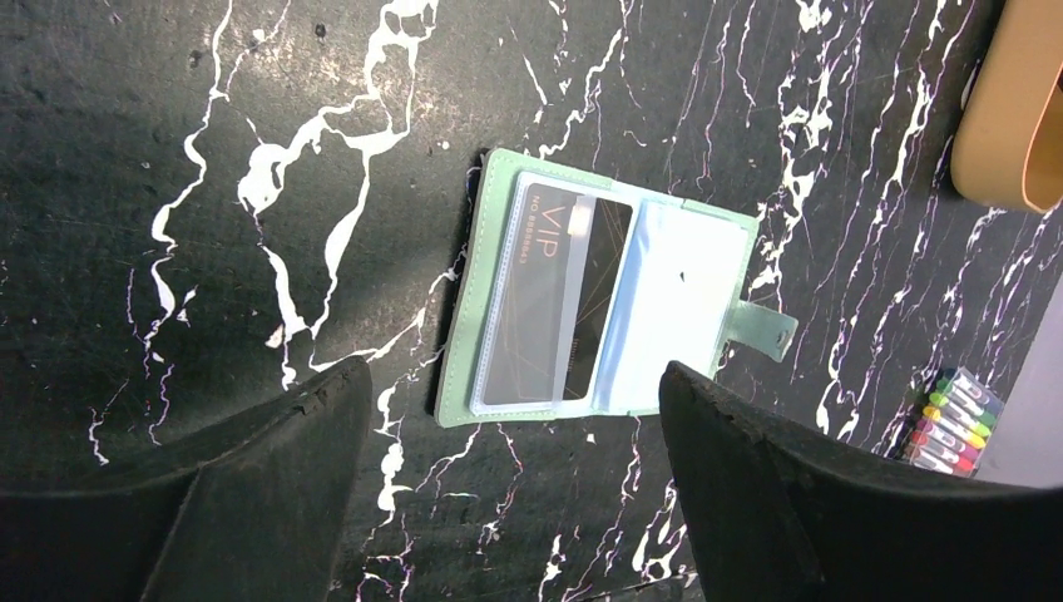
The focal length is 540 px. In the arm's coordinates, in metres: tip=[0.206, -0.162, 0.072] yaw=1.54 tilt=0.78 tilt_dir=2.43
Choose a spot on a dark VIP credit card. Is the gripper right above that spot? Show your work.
Dark VIP credit card: pixel (529, 319)
Where the gripper would land: (430, 315)
Gap right in the image ≈ 0.037 m
Gap up in the image ≈ -0.006 m
Image right, in the arm's axes = (cos(yaw), sin(yaw)) = (cos(1.54), sin(1.54)) = (0.031, 1.000)
Image up, in the arm's axes = (-sin(yaw), cos(yaw)) = (-1.000, 0.031)
Move = gap right * image right + gap up * image up = 0.037 * (0.031, 1.000) + (-0.006) * (-1.000, 0.031) = (0.007, 0.037) m
New position = tip + move = (0.206, -0.162) + (0.007, 0.037) = (0.213, -0.125) m
Length of the move = sqrt(0.007^2 + 0.037^2) = 0.038 m
Lined up (within 0.02 m)? 0.038 >= 0.02, so no
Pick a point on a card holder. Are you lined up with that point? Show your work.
Card holder: pixel (603, 275)
Where the gripper would land: (430, 315)
Gap right in the image ≈ 0.072 m
Gap up in the image ≈ 0.007 m
Image right, in the arm's axes = (cos(yaw), sin(yaw)) = (cos(1.54), sin(1.54)) = (0.031, 1.000)
Image up, in the arm's axes = (-sin(yaw), cos(yaw)) = (-1.000, 0.031)
Move = gap right * image right + gap up * image up = 0.072 * (0.031, 1.000) + 0.007 * (-1.000, 0.031) = (-0.005, 0.072) m
New position = tip + move = (0.206, -0.162) + (-0.005, 0.072) = (0.201, -0.090) m
Length of the move = sqrt((-0.005)^2 + 0.072^2) = 0.072 m
Lined up (within 0.02 m)? 0.072 >= 0.02, so no
